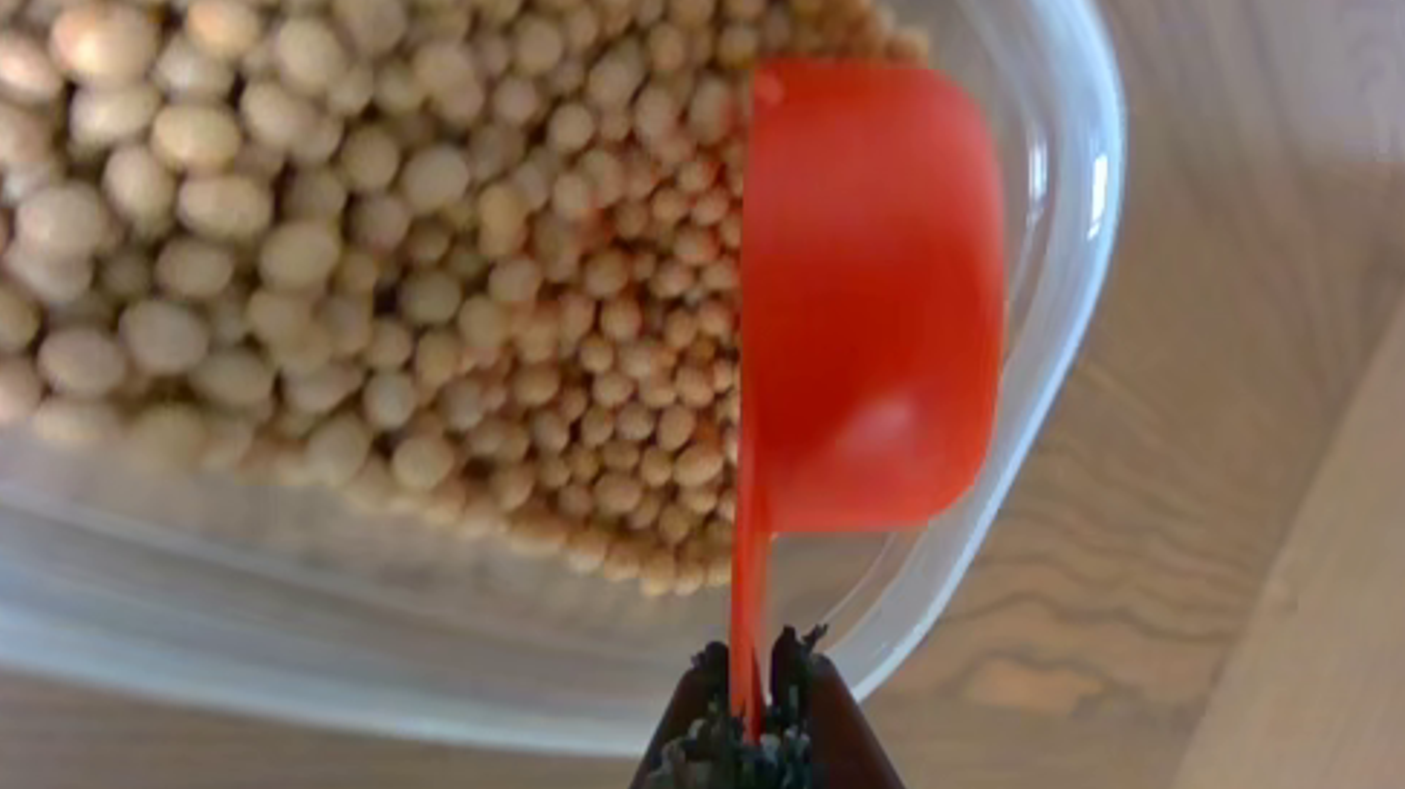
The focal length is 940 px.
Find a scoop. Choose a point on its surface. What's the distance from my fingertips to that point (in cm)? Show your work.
Where the fingertips would meet: at (731, 743), depth ≈ 9.5 cm
Scoop: at (874, 287), depth ≈ 9.7 cm
Ahead = object depth - fingertip depth = 9.7 - 9.5 = 0.2 cm
Right of the fingertips ≈ 1.5 cm
Down from the fingertips ≈ -4.6 cm
Total distance = sqrt(ahead^2 + right^2 + down^2) = sqrt(0.2^2 + 1.5^2 + (-4.6)^2) = 4.8 cm
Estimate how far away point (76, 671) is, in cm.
14.2
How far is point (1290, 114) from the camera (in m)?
0.355
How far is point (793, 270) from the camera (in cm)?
9.6
